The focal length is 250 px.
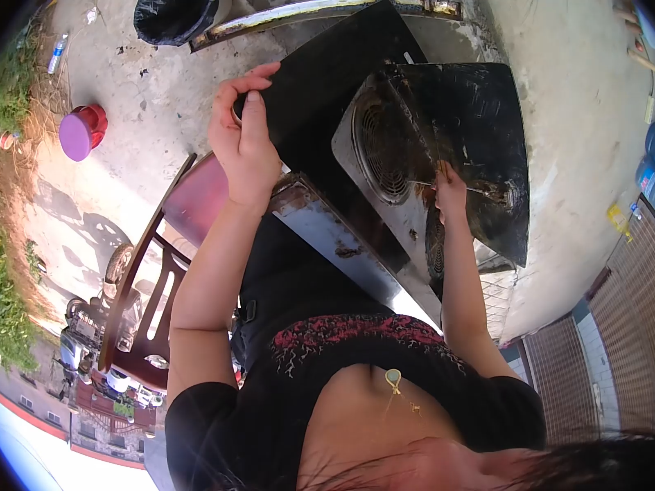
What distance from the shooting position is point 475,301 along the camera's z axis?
1.179ft

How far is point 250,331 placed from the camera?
1.341ft

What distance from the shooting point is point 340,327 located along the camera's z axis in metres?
0.244

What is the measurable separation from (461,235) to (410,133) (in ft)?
1.026

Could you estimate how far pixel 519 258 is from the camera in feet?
1.914

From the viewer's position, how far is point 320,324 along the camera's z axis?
0.253m

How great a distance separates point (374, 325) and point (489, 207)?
513 mm

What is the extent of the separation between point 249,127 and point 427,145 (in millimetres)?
571

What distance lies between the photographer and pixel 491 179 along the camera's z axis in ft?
1.497

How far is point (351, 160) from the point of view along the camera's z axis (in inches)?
15.23

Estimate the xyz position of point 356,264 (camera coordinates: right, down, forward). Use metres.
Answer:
(0.039, 0.025, 0.331)

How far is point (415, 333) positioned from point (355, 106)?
370mm

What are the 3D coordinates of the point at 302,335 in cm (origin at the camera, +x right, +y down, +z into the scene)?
(-2.5, 8.9, 24.0)

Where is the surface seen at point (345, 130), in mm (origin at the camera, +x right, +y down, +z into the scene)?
(29, -185, 376)

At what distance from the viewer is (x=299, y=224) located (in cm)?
28.0

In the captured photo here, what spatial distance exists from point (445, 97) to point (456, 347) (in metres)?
0.438

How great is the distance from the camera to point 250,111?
0.568 feet

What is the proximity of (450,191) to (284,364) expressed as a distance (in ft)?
1.249
